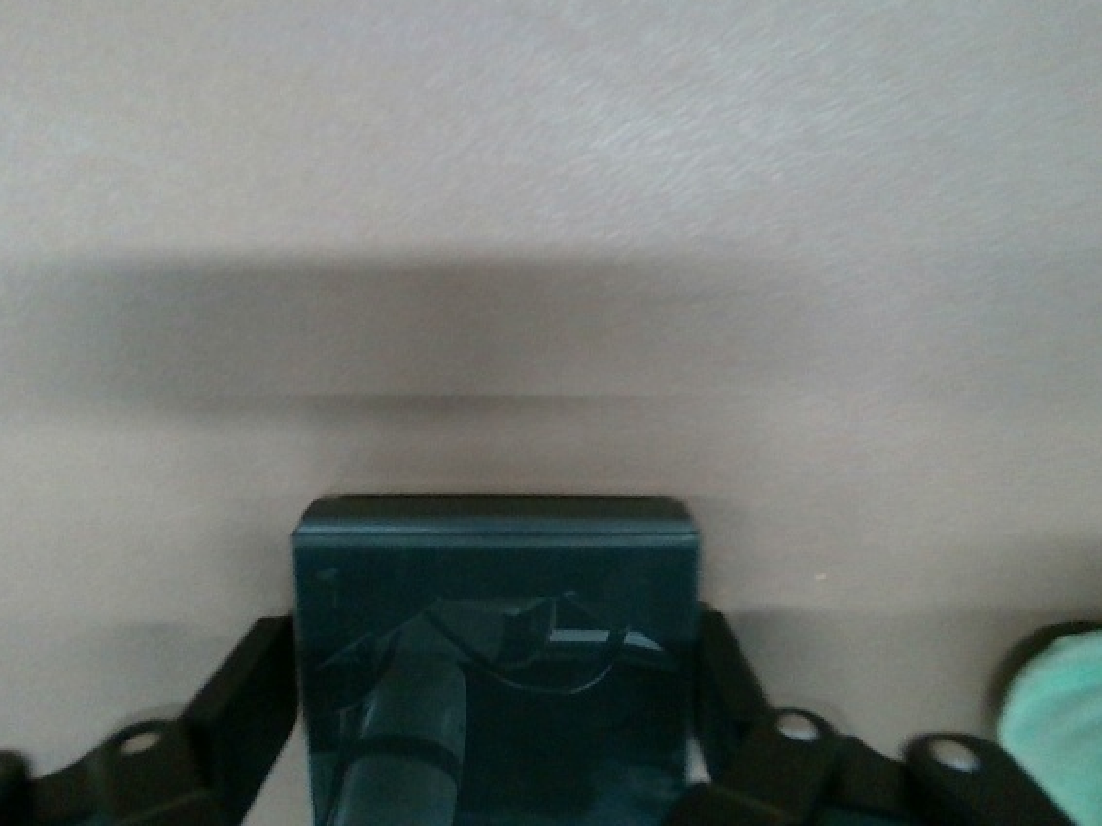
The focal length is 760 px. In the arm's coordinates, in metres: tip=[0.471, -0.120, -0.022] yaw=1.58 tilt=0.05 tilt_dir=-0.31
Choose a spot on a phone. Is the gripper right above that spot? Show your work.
Phone: pixel (494, 652)
Spot straight below the gripper: (491, 636)
Offset right in the image ≈ 0.003 m
Offset up in the image ≈ 0.013 m, ignoring height (the point only appears below the landing spot because of the viewpoint)
Image right, in the arm's axes = (cos(yaw), sin(yaw)) = (cos(1.58), sin(1.58)) = (-0.009, 1.000)
Image up, in the arm's axes = (-sin(yaw), cos(yaw)) = (-1.000, -0.009)
Move = offset right · image right + offset up · image up = 0.003 · (-0.009, 1.000) + 0.013 · (-1.000, -0.009) = (-0.013, 0.003) m
Target = tip + move = (0.471, -0.120) + (-0.013, 0.003) = (0.458, -0.117) m
Length of the move = √((-0.013)² + 0.003²) = 0.013 m
Lined up (within 0.02 m)? 0.013 < 0.02, so yes
